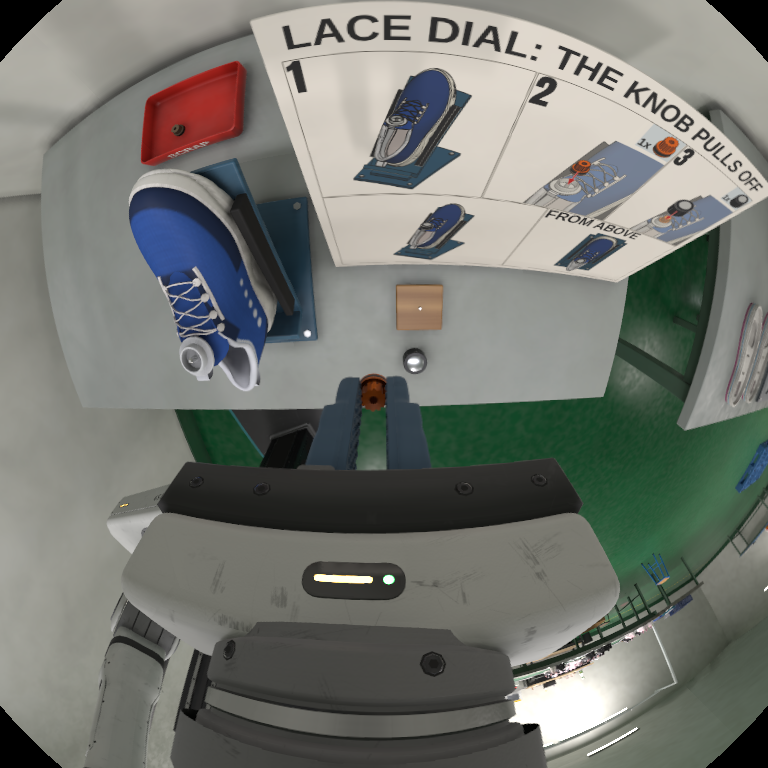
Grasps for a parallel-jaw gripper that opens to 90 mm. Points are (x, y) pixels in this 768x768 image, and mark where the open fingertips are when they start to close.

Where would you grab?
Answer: [[395, 363], [432, 353]]

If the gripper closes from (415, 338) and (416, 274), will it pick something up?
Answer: Yes

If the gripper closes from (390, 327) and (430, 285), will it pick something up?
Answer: No

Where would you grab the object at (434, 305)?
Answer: [[415, 335], [423, 276]]

